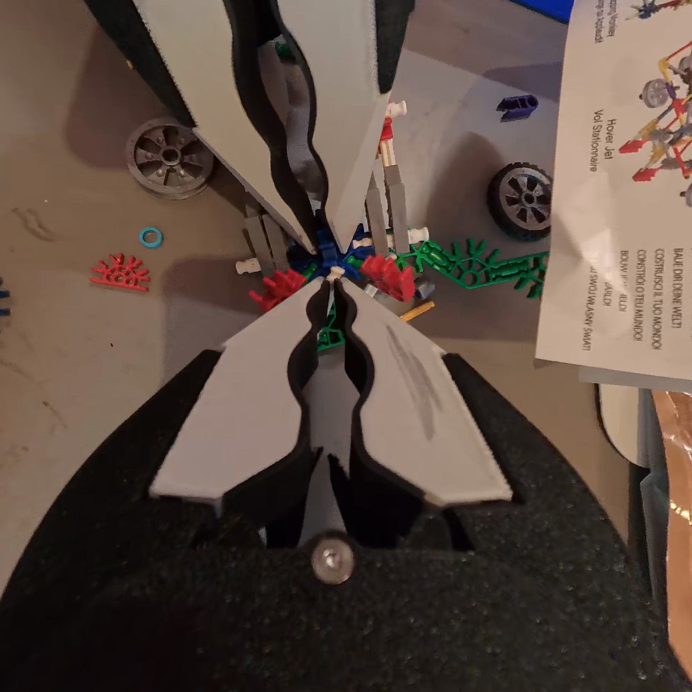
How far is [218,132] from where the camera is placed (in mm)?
114

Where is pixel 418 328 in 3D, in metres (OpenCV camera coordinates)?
(0.037, -0.010, 0.191)

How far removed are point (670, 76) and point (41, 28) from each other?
10.04 inches

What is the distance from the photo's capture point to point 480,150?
21.3 cm

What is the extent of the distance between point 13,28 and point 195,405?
0.22 meters

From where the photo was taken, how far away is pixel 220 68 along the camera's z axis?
0.330 ft

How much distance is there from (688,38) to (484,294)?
0.12 m

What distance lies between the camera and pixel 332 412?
0.576 ft

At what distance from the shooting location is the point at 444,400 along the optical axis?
3.30 inches

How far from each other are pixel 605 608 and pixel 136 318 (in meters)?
0.17

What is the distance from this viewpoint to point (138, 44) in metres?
0.10

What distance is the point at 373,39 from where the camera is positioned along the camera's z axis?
3.59 inches

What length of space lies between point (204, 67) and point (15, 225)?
0.380ft

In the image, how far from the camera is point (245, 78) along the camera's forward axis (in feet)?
0.35

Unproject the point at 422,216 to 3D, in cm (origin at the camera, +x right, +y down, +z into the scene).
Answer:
(4.2, -7.1, 19.9)

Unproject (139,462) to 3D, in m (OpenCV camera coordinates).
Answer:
(-0.038, 0.021, 0.069)

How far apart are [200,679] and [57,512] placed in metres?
0.04

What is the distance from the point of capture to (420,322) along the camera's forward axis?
0.629 ft
